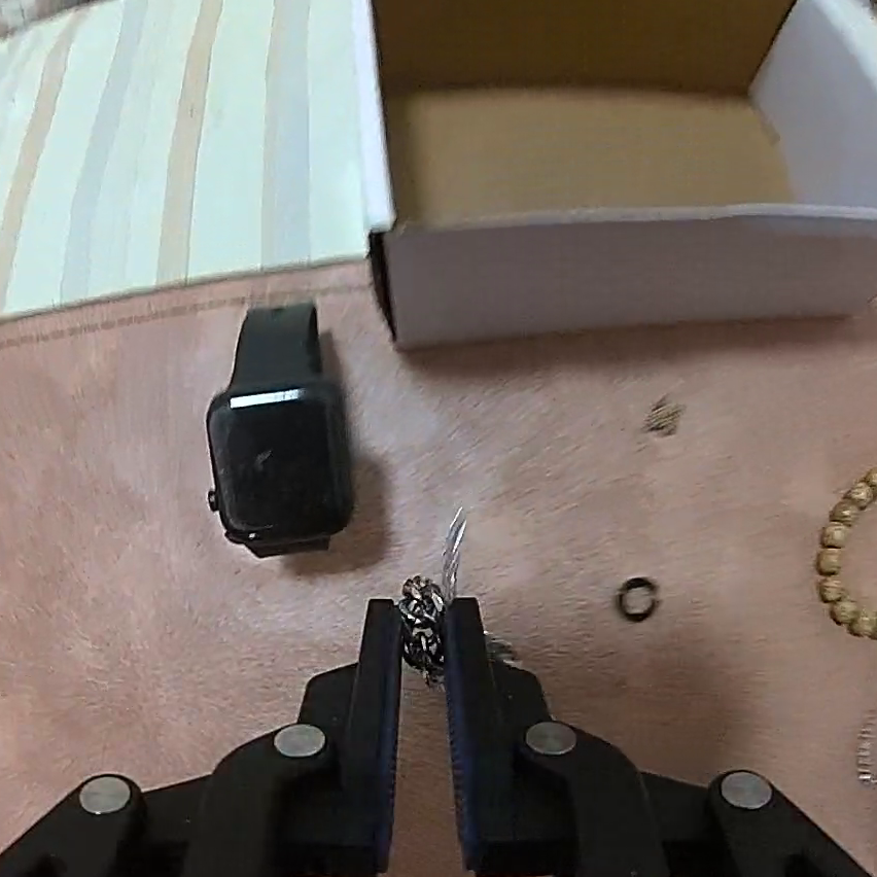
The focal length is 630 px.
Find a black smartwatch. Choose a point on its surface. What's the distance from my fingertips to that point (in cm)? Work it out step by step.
Where the fingertips would meet: at (416, 616), depth ≈ 13.1 cm
Black smartwatch: at (278, 437), depth ≈ 15.6 cm
Forward = object depth - fingertip depth = 15.6 - 13.1 = 2.5 cm
Right of the fingertips ≈ -3.5 cm
Down from the fingertips ≈ -3.8 cm
Straight-line distance = sqrt(forward^2 + right^2 + down^2) = sqrt(2.5^2 + (-3.5)^2 + (-3.8)^2) = 5.7 cm
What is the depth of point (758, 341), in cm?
21.2
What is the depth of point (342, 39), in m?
0.250
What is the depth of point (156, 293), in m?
0.220
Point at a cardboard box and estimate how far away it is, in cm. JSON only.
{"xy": [621, 136], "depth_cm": 23.2}
